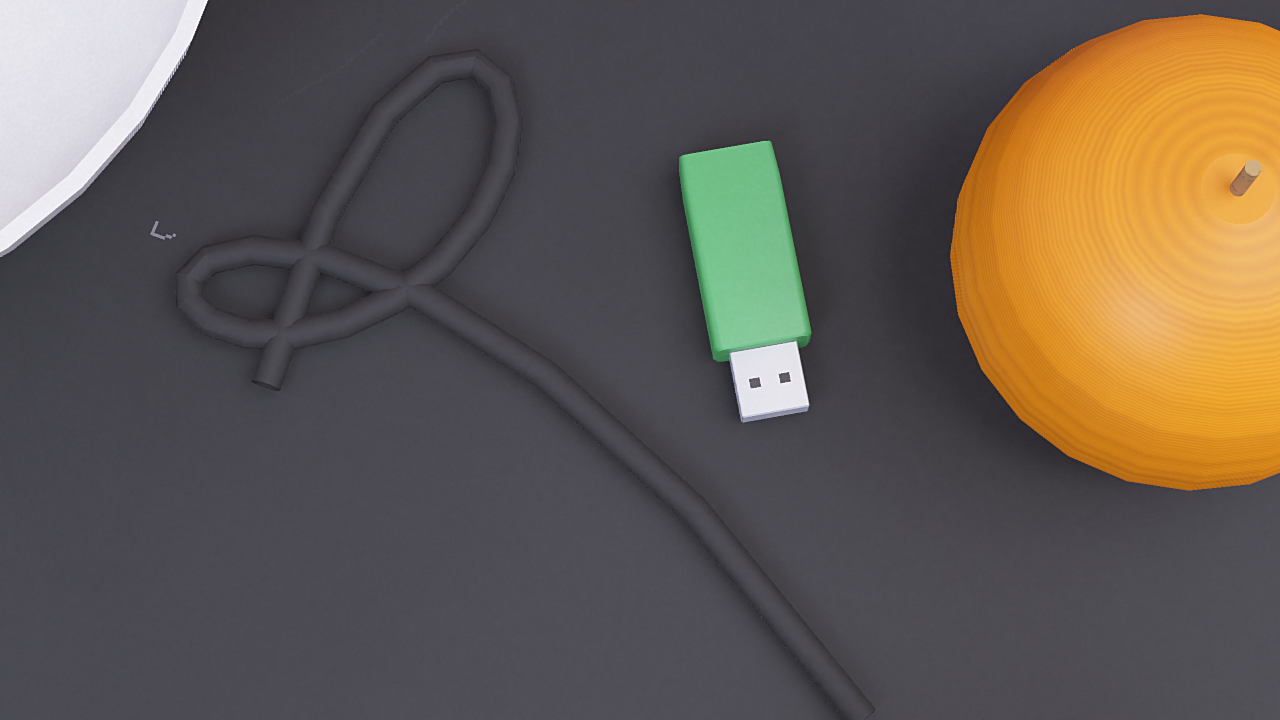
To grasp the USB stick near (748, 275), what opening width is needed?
1.8 centimetres

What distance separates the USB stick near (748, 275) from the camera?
43.5 centimetres

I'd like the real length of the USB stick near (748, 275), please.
4.9 centimetres

